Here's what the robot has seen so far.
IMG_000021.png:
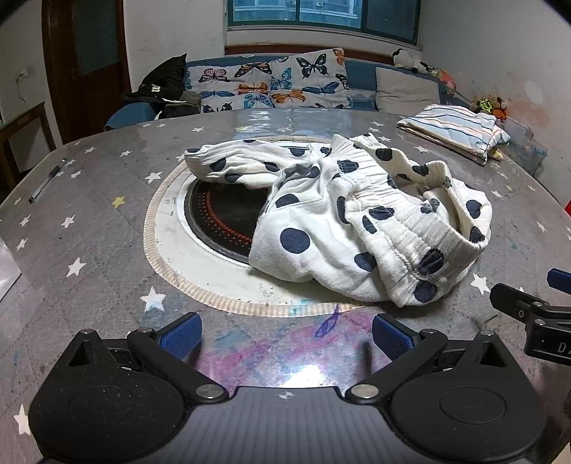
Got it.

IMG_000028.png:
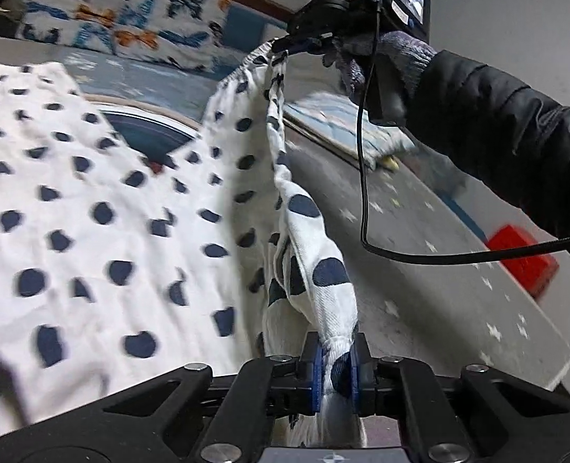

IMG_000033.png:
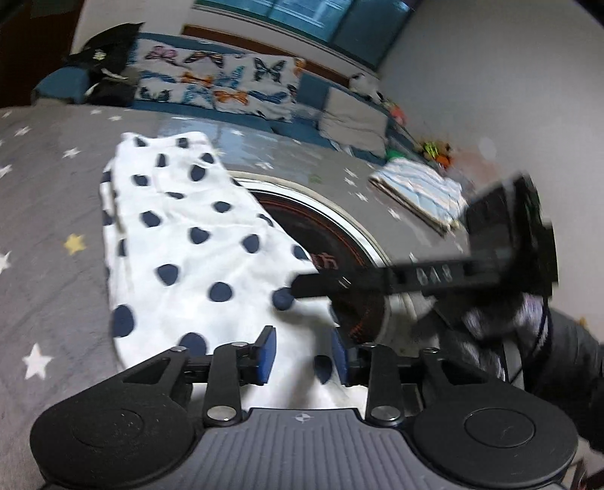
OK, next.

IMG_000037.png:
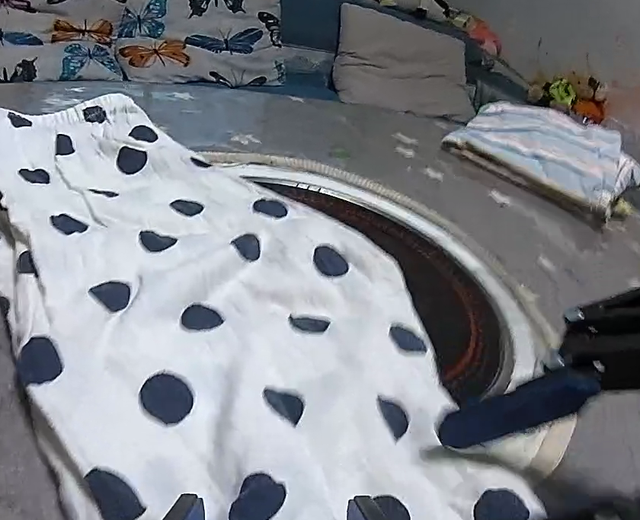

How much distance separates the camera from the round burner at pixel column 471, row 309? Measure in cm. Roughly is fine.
The round burner at pixel column 471, row 309 sits about 34 cm away.
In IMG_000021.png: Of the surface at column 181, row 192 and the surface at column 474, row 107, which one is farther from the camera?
Probably the surface at column 474, row 107.
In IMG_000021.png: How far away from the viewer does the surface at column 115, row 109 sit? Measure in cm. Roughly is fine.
The depth is 170 cm.
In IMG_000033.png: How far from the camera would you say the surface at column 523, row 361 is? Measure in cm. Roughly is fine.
I'd say 17 cm.
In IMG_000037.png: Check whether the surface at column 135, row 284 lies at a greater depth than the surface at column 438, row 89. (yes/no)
No.
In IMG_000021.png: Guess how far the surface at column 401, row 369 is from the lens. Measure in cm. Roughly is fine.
Roughly 7 cm from the viewpoint.
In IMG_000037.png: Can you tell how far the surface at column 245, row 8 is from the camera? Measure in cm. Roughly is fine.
That's 182 cm.
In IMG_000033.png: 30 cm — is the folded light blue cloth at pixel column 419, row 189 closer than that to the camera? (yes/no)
No.
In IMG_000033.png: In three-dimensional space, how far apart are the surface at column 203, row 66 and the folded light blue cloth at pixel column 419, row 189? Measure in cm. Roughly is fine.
It comes to 153 cm.
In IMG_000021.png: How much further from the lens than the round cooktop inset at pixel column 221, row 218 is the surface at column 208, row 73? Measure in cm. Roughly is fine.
That's about 121 cm.
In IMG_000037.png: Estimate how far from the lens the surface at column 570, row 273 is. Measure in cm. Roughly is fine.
It's about 44 cm away.
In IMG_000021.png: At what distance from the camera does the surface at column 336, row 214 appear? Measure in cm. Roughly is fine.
Close to 21 cm.
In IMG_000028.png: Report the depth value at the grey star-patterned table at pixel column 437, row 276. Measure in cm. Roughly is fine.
45 cm, roughly.
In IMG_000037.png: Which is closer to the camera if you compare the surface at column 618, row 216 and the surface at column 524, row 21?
Going with the surface at column 618, row 216.
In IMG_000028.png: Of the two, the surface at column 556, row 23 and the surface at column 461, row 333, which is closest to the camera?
The surface at column 461, row 333, by the look of it.
